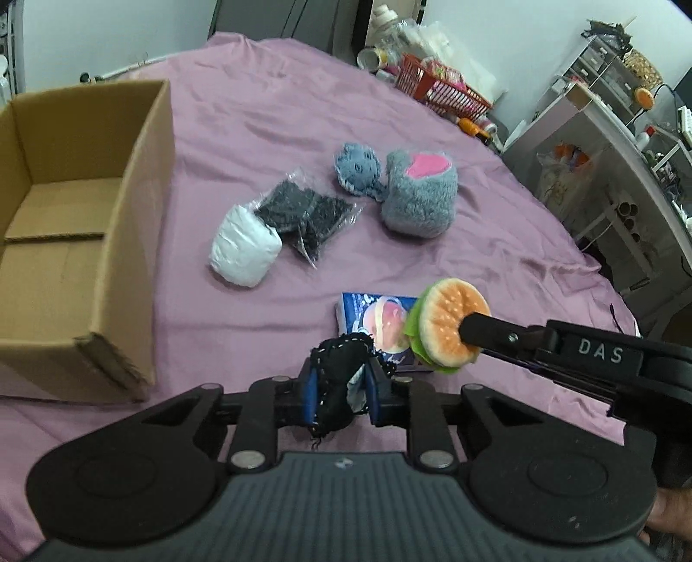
How far into the scene is point (111, 258), counting from the camera?
=> 9.5 cm
what depth is point (229, 233) at
=> 19.0 cm
Which one is more distant from the lens: point (290, 33) or point (563, 332)?
=> Point (290, 33)
How far back from the lens is point (502, 235)?
=> 33.4 cm
I need the depth offset of point (600, 291) relative to point (396, 289), please.
=> 18.1 cm
Roughly how far is point (229, 233) from point (396, 289) in the actual scene?
=> 12.9 cm
